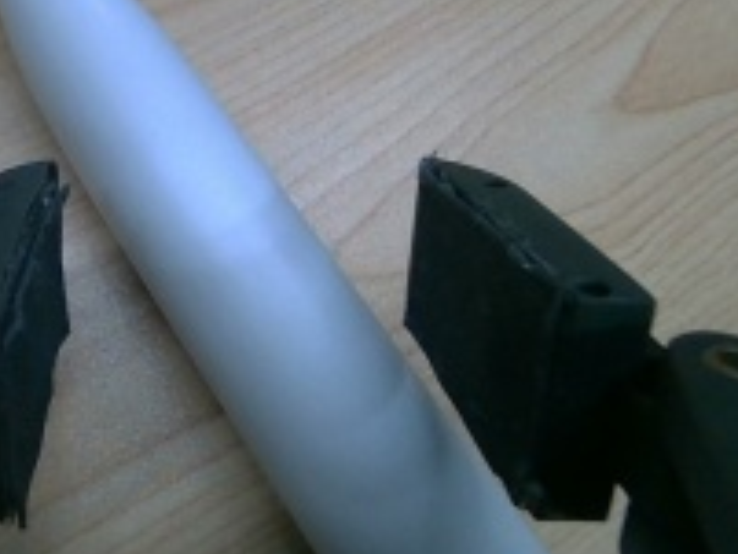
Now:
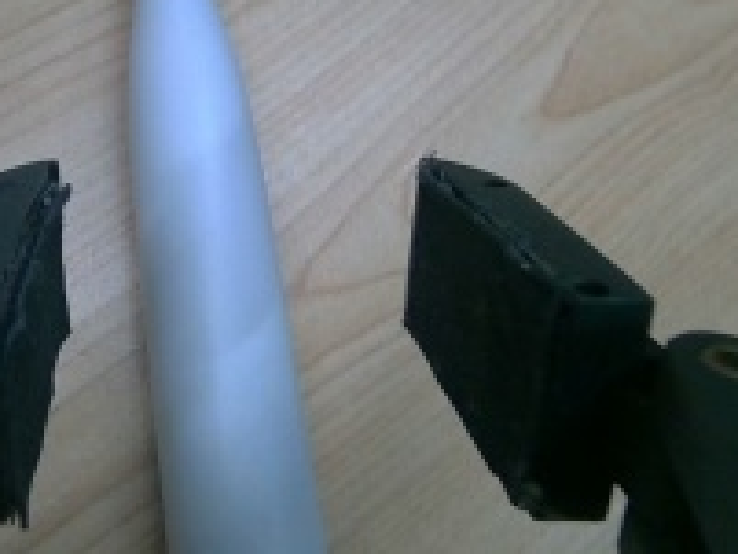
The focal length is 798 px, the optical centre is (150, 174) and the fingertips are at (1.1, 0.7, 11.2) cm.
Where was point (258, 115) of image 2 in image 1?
[287, 77]
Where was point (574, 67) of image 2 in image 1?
[655, 61]
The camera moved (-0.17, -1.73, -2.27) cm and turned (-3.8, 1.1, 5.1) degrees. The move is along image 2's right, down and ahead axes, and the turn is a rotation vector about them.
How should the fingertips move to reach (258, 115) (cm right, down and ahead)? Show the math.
In image 1: (287, 77)
Lens distortion: small
Without the rotation = (287, 77) rotated by (3.8, -1.1, -5.1) degrees = (261, 12)
Disparity in y = 12 - 115 = -103 px
Pixels from centre = 12 - 174 = -162 px
Depth = (focal length × move down - pixels from centre × move ahead) / disparity = (798 × (-1.73) - (-162) × (-2.27)) / (-103) = (-1380.54 - 367.74) / (-103) = -1748.28 / (-103) = 17.0 cm
Right of the camera = (x - centre x) × depth / focal length = (258 - 150) × 17.0 / 798 = 2.3 cm
Down from the camera = (y - centre y) × depth / focal length = (115 - 174) × 17.0 / 798 = -1.3 cm
From the fingertips = (right, down, depth) - fingertips = (2.3, -1.3, 17.0) - (1.1, 0.7, 11.2) = (1.2, -2.0, 5.8) cm
Between the fingers? no
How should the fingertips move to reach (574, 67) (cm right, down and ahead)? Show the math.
In image 1: (655, 61)
Lens distortion: small
Without the rotation = (655, 61) rotated by (3.8, -1.1, -5.1) degrees = (626, -36)
Disparity in y = -36 - 67 = -103 px
Pixels from centre = -36 - 174 = -210 px
Depth = (focal length × move down - pixels from centre × move ahead) / disparity = (798 × (-1.73) - (-210) × (-2.27)) / (-103) = (-1380.54 - 476.7) / (-103) = -1857.24 / (-103) = 18.0 cm
Right of the camera = (x - centre x) × depth / focal length = (574 - 150) × 18.0 / 798 = 9.6 cm
Down from the camera = (y - centre y) × depth / focal length = (67 - 174) × 18.0 / 798 = -2.4 cm
From the fingertips = (right, down, depth) - fingertips = (9.6, -2.4, 18.0) - (1.1, 0.7, 11.2) = (8.5, -3.1, 6.8) cm
Between the fingers? no
